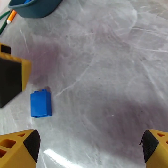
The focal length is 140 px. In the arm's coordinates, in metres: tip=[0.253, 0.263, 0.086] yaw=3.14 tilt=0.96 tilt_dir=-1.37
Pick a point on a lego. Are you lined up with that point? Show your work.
Lego: pixel (41, 103)
Going straight down, the gripper lands at: (109, 135)
Error right in the picture: about -0.096 m
Error up in the picture: about 0.046 m
Picture right, in the arm's axes = (cos(yaw), sin(yaw)) = (cos(3.14), sin(3.14)) = (-1.000, 0.002)
Picture up, in the arm's axes = (-sin(yaw), cos(yaw)) = (-0.002, -1.000)
Move = error right * picture right + error up * picture up = -0.096 * (-1.000, 0.002) + 0.046 * (-0.002, -1.000) = (0.096, -0.046) m
Target = tip + move = (0.253, 0.263) + (0.096, -0.046) = (0.349, 0.217) m
Length of the move = sqrt(0.096^2 + (-0.046)^2) = 0.106 m
Lined up (within 0.02 m)? 0.106 >= 0.02, so no
